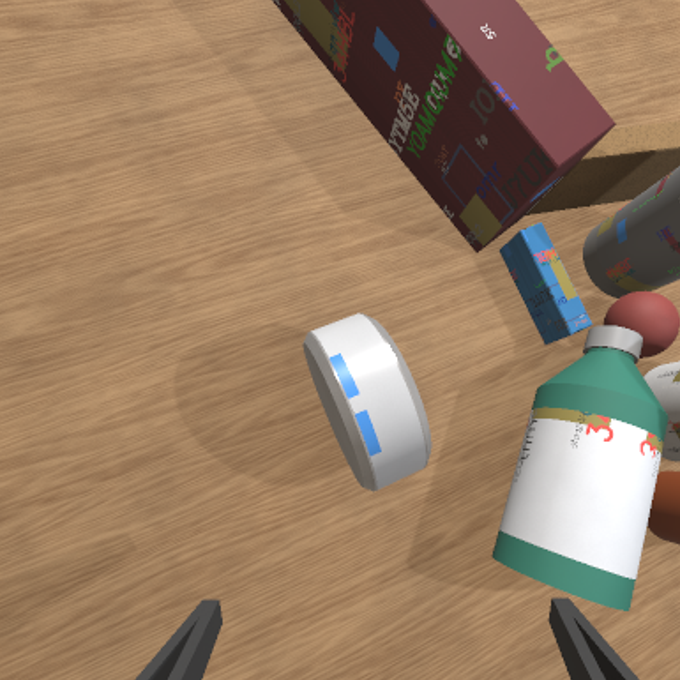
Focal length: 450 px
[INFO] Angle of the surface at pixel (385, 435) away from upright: 65°
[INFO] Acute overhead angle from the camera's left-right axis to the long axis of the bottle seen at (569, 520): 70°
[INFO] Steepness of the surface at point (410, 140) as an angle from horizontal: 90°
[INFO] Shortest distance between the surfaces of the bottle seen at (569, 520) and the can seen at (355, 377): 5.6 cm
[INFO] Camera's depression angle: 77°
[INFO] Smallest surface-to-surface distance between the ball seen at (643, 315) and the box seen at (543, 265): 1.9 cm
